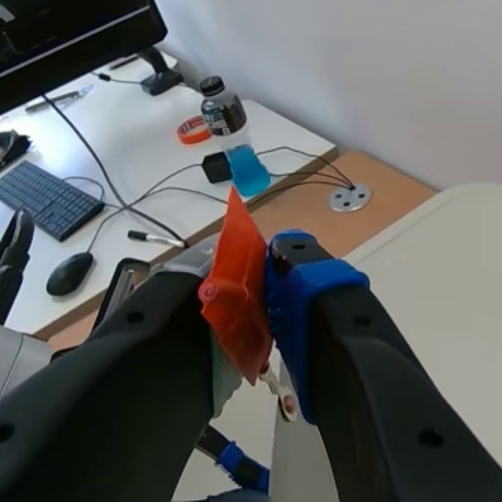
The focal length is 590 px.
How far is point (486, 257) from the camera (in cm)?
54.2
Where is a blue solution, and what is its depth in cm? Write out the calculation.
Location: (251, 178)
Endpoints: (236, 147), (258, 192)
Span in the image = √((258 - 236)² + (192 - 147)²) = 50 px
Physical span ≈ 9.2 cm
Depth = focal length × physical span / span in the image = 590 × 9.2 / 50 = 108.6 cm
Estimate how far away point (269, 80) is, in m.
1.274
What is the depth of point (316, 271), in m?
0.107
